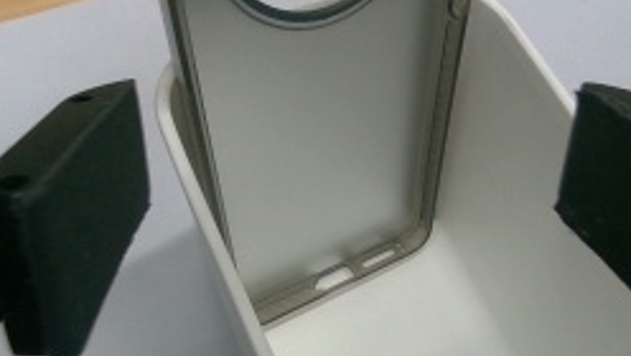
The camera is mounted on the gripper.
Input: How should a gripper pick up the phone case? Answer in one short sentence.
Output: Grip it gently by its edges and lift it straight up out of the bin.
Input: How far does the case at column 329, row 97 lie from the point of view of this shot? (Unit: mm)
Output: 151
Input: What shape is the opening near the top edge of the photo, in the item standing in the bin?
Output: Round, partly cut off
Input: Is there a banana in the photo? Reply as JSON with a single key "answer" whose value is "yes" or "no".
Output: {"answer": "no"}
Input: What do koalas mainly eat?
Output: Eucalyptus leaves
